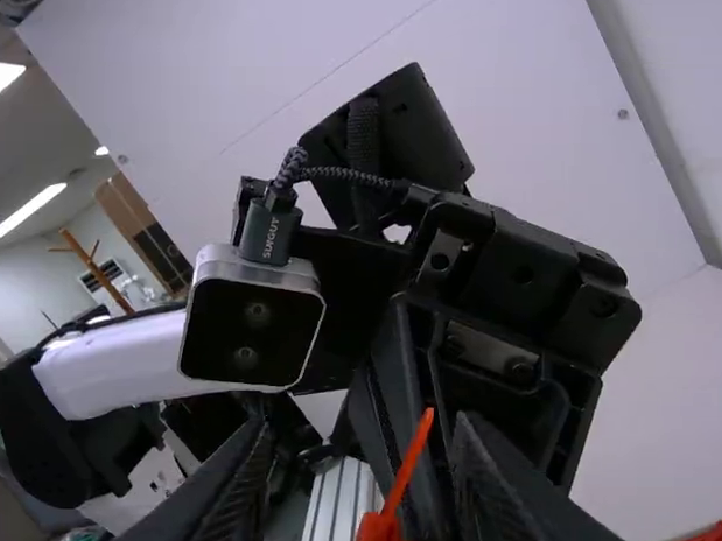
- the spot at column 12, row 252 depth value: 14 ft
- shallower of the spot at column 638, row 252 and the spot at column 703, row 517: The spot at column 703, row 517
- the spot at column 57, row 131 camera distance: 12 ft
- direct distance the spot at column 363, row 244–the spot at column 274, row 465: 8 ft
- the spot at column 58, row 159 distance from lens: 13 ft
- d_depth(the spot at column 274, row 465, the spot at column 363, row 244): 7 ft
